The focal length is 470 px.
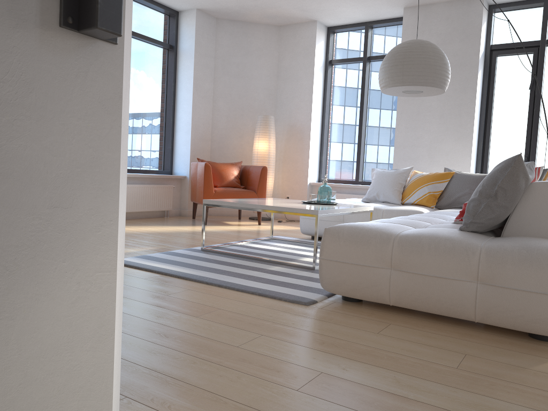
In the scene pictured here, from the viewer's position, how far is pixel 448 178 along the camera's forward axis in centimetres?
503

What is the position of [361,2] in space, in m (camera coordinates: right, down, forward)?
(1.15, -2.67, 6.23)

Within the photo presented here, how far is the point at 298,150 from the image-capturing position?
7.26 m

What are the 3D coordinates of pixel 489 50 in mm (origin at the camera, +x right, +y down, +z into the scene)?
(2776, -1992, 6101)

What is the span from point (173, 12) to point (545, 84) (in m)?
5.10

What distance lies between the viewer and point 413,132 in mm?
6309

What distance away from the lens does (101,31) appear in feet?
2.70

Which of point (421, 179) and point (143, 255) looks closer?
point (143, 255)

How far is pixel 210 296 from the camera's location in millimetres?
2602

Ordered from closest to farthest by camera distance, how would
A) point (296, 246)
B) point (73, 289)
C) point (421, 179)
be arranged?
1. point (73, 289)
2. point (296, 246)
3. point (421, 179)

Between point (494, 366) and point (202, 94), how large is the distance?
602 centimetres

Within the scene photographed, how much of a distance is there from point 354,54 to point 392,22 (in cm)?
71

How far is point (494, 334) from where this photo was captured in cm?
220

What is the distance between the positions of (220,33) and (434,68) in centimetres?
426

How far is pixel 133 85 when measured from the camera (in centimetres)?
655

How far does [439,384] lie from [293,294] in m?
1.17

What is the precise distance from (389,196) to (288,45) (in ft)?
10.9

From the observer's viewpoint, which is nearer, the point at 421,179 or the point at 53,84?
the point at 53,84

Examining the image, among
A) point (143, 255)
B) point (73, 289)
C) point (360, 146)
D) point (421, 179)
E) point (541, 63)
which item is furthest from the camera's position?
point (360, 146)

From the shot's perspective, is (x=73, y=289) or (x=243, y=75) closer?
(x=73, y=289)

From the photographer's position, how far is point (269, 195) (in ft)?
23.1

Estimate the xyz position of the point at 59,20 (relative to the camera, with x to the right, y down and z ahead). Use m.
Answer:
(-0.36, -0.31, 0.80)

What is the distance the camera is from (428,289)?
2.31 meters
